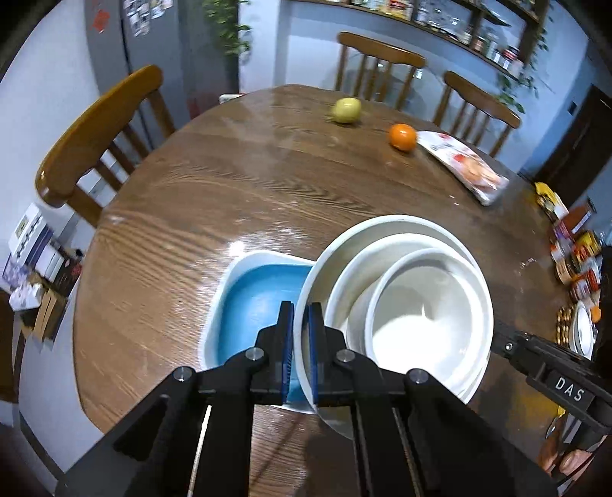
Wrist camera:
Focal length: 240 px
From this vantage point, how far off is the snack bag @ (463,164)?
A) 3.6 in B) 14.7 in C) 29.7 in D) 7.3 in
B
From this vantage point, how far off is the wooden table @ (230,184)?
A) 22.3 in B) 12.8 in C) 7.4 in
B
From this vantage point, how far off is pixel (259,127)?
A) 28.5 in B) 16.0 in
B
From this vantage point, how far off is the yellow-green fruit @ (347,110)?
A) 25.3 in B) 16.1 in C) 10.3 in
B
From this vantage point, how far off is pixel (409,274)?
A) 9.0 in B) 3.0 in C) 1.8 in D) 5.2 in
D
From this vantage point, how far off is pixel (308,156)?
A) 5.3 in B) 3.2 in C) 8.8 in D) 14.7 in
D
